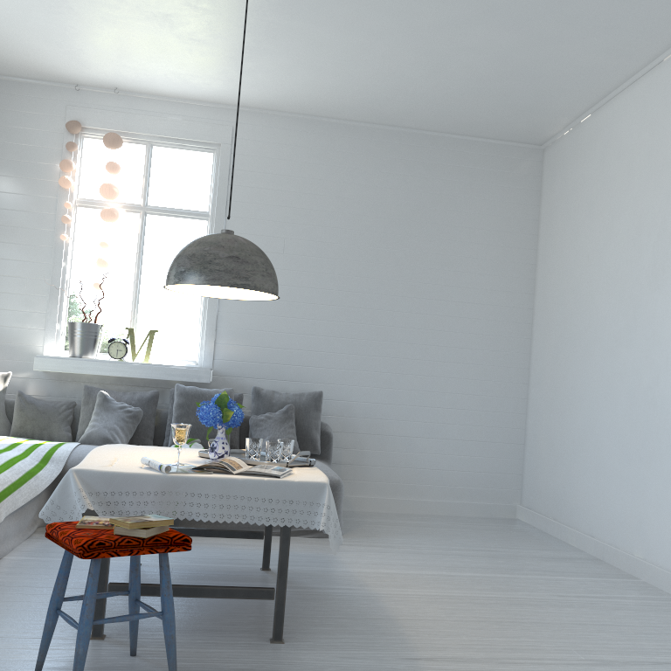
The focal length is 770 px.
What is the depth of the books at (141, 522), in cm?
285.3
